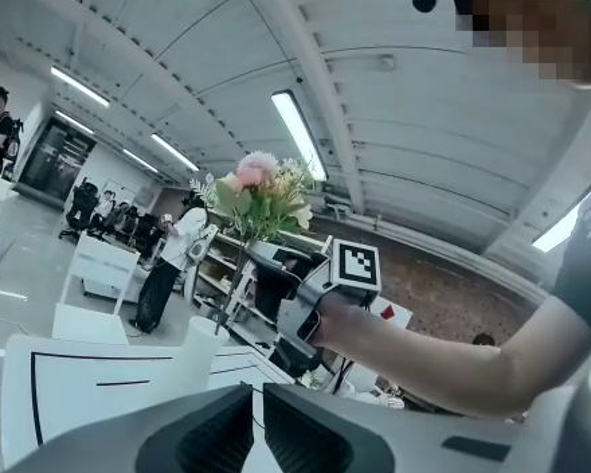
How far away does point (105, 229) sit from the point where this was shot (metres)? Digits only. -> 3.46
I need to know if point (235, 96) is closer than 1 m to the camera. -> no
camera to point (159, 141) distance pls
Give it in metres. Digits only. -> 3.27
Of point (74, 364) and point (352, 222), which is a longer way from the camera? -> point (352, 222)
In this picture, how far from the camera is point (392, 184) (metres)? Digits only. -> 2.57
Report the depth value at point (117, 280). Give it in metres. Digits only. -> 0.88
